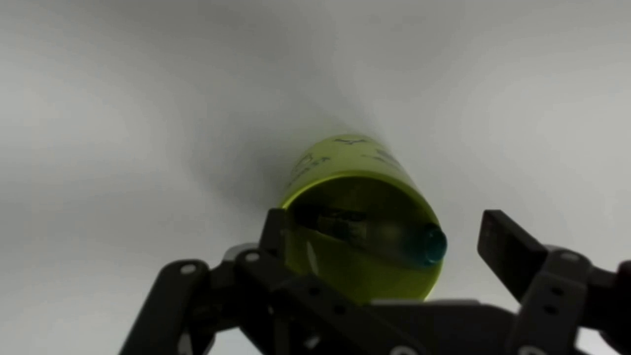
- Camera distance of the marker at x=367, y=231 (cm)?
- 18.1 centimetres
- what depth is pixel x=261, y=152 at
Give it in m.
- 0.254 metres
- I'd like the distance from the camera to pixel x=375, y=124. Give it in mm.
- 243 millimetres
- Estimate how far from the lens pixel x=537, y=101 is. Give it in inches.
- 9.2 inches
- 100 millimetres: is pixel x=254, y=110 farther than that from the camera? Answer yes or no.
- yes
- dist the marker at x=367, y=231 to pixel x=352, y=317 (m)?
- 0.101 metres
